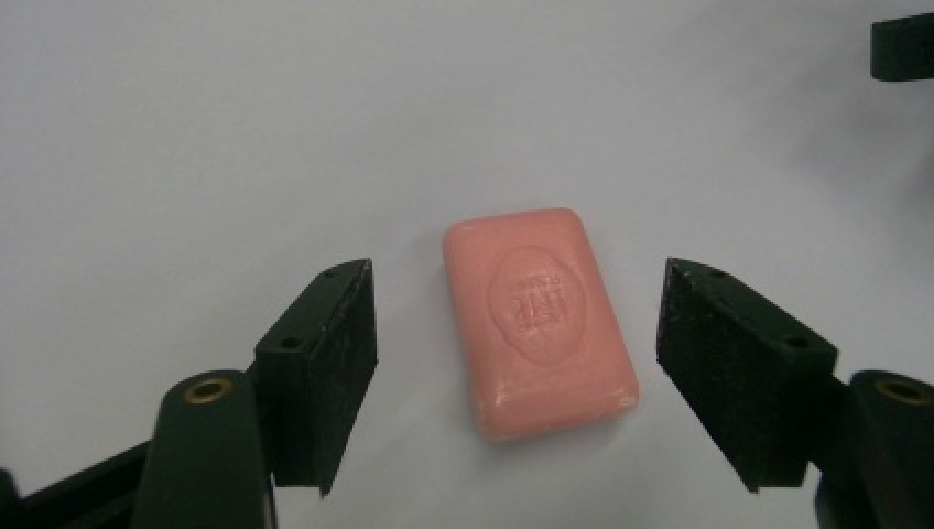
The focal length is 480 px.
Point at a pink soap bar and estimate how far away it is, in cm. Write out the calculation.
Location: (554, 375)
Opposite edges: (519, 215), (562, 429)
Apparent size = sqrt((562 - 519)**2 + (429 - 215)**2) = 218 px
Actual size ~ 7.6 cm
Distance = focal length * actual size / apparent size = 480 * 7.6 / 218 = 16.7 cm
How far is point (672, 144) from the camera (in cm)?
22.2
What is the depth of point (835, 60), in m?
0.25
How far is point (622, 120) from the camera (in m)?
0.23
